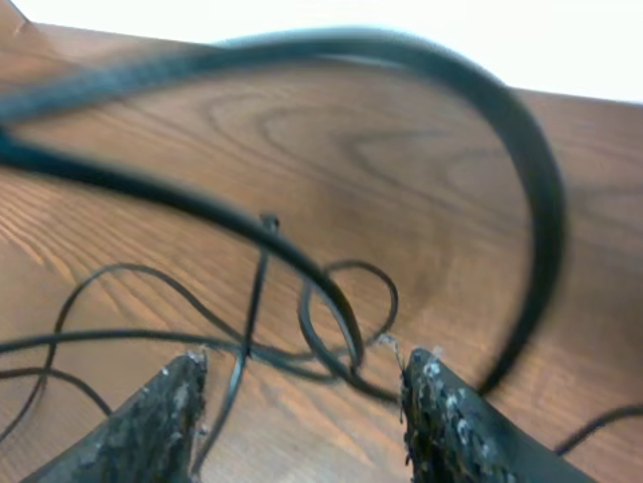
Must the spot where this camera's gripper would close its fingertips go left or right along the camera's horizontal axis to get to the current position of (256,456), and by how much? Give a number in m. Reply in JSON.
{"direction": "left", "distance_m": 0.042}

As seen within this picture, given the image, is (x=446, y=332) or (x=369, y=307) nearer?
(x=446, y=332)

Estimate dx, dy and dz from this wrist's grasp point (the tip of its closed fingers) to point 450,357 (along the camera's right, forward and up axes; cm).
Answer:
(10.0, 22.7, -5.0)

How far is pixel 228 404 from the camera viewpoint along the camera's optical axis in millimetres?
345

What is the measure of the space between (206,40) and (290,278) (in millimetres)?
379

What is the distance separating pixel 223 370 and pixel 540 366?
0.24 metres

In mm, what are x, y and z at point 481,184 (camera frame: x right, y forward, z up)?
(135, 379, 48)

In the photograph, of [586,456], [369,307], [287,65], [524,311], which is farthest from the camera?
[287,65]

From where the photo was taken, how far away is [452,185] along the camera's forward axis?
385mm

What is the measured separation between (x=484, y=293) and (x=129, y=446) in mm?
314

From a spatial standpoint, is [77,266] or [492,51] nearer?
[492,51]

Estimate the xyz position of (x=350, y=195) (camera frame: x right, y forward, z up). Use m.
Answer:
(0.026, 0.407, 0.043)

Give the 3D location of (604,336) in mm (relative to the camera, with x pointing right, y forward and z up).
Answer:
(190, 305, -64)

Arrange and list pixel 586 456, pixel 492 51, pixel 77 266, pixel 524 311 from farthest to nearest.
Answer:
pixel 77 266
pixel 492 51
pixel 524 311
pixel 586 456

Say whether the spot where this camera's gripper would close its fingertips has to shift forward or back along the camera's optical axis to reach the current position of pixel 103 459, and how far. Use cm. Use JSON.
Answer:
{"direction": "back", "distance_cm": 3.8}

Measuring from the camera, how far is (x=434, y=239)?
36.7 cm

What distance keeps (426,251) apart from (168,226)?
261 mm

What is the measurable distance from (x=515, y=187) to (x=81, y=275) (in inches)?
16.97

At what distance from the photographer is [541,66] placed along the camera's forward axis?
0.39 meters

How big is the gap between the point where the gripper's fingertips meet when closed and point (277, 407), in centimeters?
25.9

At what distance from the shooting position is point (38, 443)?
369mm

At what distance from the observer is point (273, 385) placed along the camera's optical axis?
0.34 meters

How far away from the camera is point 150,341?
38.9cm

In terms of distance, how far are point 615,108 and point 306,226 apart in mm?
281

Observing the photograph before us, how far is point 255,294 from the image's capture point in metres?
0.38

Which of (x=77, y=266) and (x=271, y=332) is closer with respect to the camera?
(x=271, y=332)

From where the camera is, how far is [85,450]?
0.192 ft
